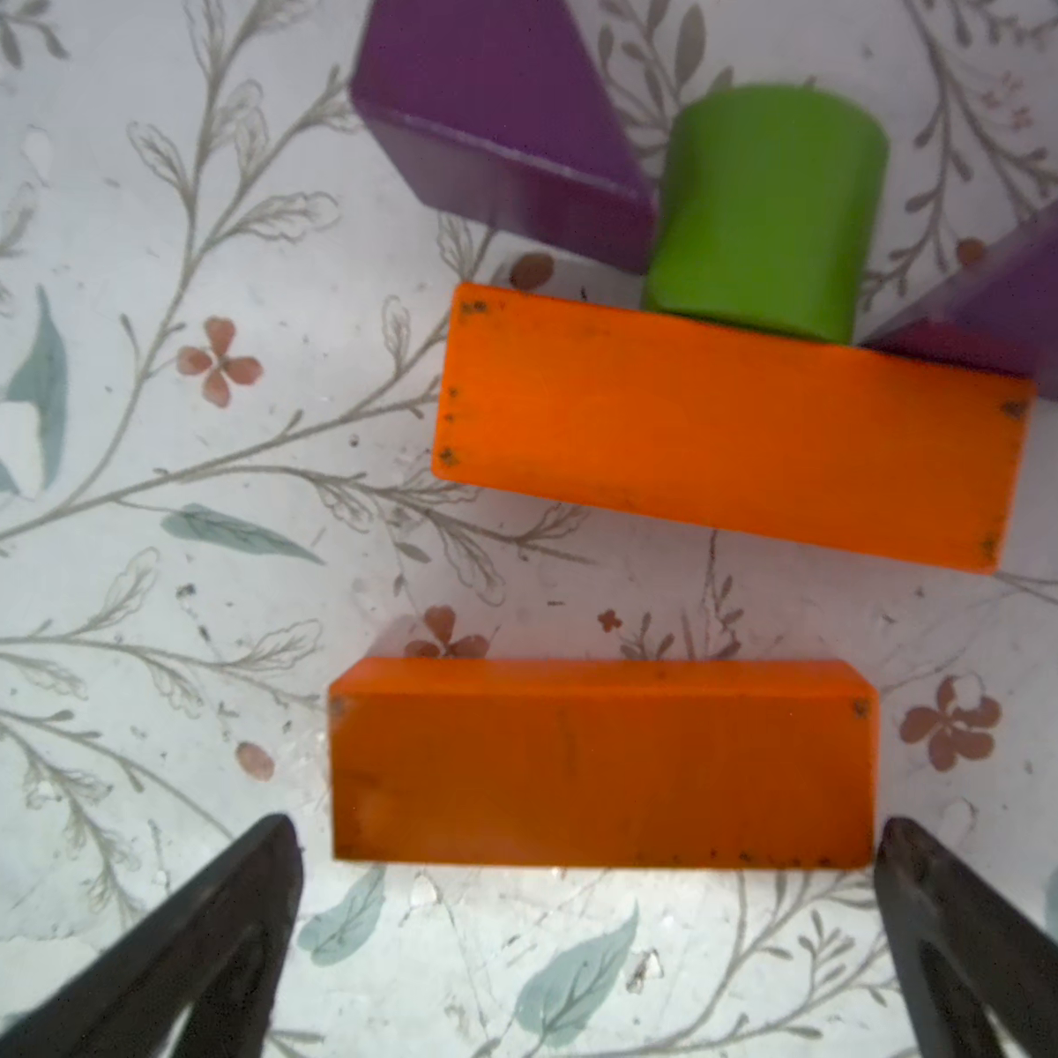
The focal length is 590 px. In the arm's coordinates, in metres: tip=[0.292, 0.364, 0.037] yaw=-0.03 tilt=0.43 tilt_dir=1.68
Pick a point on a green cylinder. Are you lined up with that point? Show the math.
Green cylinder: pixel (776, 152)
Spot straight below the gripper: (594, 855)
Gap right in the image ≈ 0.026 m
Gap up in the image ≈ 0.100 m
Image right, in the arm's axes = (cos(yaw), sin(yaw)) = (cos(-0.03), sin(-0.03)) = (1.000, -0.030)
Image up, in the arm's axes = (-sin(yaw), cos(yaw)) = (0.030, 1.000)
Move = gap right × image right + gap up × image up = 0.026 × (1.000, -0.030) + 0.100 × (0.030, 1.000) = (0.029, 0.099) m
New position = tip + move = (0.292, 0.364) + (0.029, 0.099) = (0.321, 0.463) m
Length of the move = √(0.029² + 0.099²) = 0.103 m
Lined up (within 0.02 m)? 0.103 ≥ 0.02, so no
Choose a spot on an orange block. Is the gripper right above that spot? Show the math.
Orange block: pixel (494, 762)
Spot straight below the gripper: (594, 855)
Gap right in the image ≈ -0.016 m
Gap up in the image ≈ 0.015 m
Image right, in the arm's axes = (cos(yaw), sin(yaw)) = (cos(-0.03), sin(-0.03)) = (1.000, -0.030)
Image up, in the arm's axes = (-sin(yaw), cos(yaw)) = (0.030, 1.000)
Move = gap right × image right + gap up × image up = -0.016 × (1.000, -0.030) + 0.015 × (0.030, 1.000) = (-0.016, 0.015) m
New position = tip + move = (0.292, 0.364) + (-0.016, 0.015) = (0.276, 0.379) m
Length of the move = √((-0.016)² + 0.015²) = 0.022 m
Lined up (within 0.02 m)? 0.022 ≥ 0.02, so no
